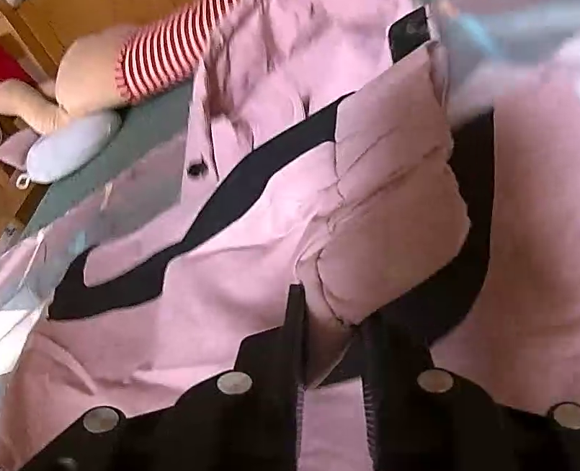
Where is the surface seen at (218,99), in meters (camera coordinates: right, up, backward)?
(-0.076, 0.139, -0.440)

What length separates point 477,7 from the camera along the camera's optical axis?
0.447m

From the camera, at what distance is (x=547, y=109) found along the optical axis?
197mm

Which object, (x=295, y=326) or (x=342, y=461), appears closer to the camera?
(x=295, y=326)

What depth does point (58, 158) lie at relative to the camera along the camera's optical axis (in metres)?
0.884

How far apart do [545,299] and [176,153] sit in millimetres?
568

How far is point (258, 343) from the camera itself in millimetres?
93

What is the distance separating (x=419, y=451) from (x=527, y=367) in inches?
4.74

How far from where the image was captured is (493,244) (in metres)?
0.185

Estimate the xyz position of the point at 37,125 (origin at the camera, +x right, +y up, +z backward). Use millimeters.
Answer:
(-628, 248, -938)

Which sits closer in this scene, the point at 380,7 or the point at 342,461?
the point at 342,461

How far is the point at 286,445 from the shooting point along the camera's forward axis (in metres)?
0.068

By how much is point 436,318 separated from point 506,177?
76 millimetres

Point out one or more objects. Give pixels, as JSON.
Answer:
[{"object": "pink jacket", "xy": [380, 232]}]

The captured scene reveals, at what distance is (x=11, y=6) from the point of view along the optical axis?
1010 mm

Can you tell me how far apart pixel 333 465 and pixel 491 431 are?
0.491ft

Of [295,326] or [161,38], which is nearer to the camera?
[295,326]

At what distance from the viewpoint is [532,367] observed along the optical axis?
155 mm
